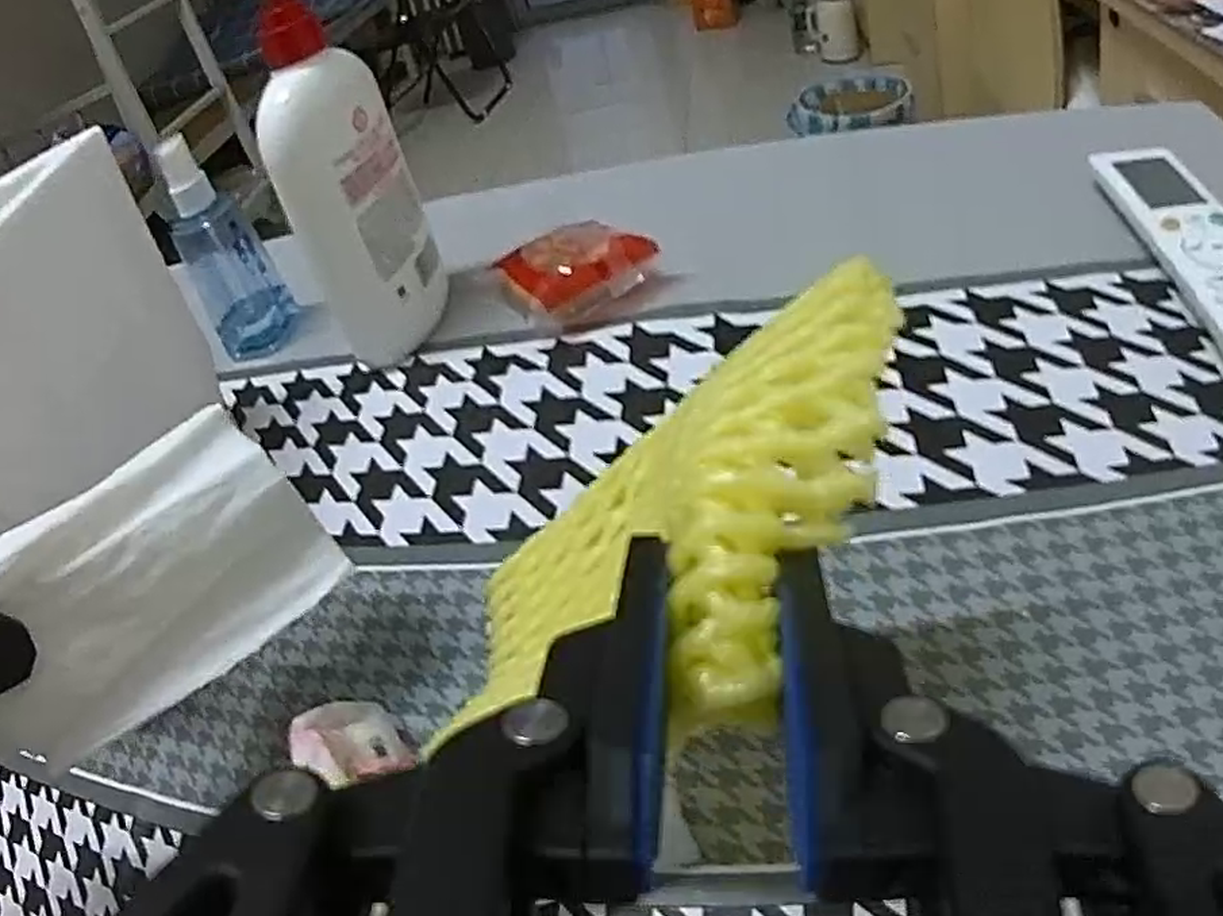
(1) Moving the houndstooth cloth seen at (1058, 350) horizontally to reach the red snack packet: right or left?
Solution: Left.
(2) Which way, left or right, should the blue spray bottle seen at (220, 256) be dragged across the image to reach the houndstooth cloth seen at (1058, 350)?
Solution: Right.
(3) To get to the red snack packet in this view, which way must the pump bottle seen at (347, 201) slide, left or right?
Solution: Right.
